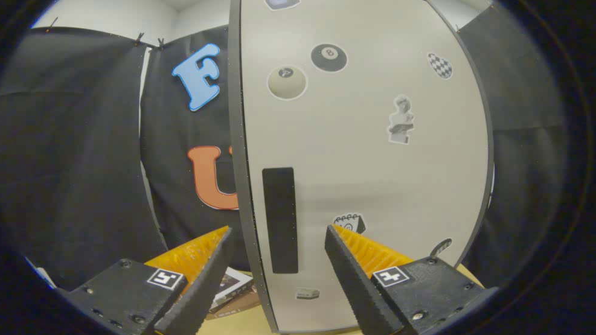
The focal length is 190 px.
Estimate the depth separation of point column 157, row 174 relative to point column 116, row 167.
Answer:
8.3 inches.
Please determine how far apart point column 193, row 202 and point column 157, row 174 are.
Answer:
11.4 inches.
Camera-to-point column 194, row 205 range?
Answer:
35.3 inches.
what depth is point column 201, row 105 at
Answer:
32.7 inches.
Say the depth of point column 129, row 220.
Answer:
27.8 inches.
